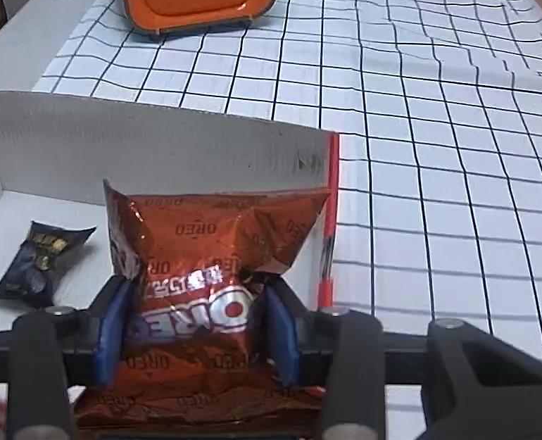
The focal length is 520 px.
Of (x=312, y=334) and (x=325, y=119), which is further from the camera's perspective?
(x=325, y=119)

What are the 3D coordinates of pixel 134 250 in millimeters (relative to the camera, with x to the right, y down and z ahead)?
(-36, 8, 136)

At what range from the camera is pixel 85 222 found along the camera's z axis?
408 millimetres

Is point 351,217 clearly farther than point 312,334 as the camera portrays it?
Yes

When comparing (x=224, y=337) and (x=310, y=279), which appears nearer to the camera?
(x=224, y=337)

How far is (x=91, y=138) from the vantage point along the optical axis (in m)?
0.370

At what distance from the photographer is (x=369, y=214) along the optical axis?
43.8cm

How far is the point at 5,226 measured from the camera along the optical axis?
39.8 cm

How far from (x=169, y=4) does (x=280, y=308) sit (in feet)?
1.738

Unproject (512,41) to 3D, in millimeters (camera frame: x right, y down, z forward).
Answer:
(347, -237, 650)

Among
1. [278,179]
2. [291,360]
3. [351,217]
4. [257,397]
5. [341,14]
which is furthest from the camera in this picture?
[341,14]

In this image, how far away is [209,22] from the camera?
1.944 ft

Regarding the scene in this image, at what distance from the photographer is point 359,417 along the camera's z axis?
66 mm

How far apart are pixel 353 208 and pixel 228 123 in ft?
0.484

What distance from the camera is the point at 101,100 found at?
0.346 metres

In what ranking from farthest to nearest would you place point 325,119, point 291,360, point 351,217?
point 325,119
point 351,217
point 291,360

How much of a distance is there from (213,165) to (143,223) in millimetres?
237

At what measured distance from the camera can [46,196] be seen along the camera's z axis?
42.1cm

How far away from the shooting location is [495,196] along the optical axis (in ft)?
1.509

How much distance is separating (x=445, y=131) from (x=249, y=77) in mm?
219

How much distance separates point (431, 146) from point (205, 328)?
42.3 cm

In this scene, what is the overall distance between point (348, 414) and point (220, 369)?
6.5 centimetres

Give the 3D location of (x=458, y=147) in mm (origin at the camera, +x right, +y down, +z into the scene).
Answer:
(191, -69, 502)
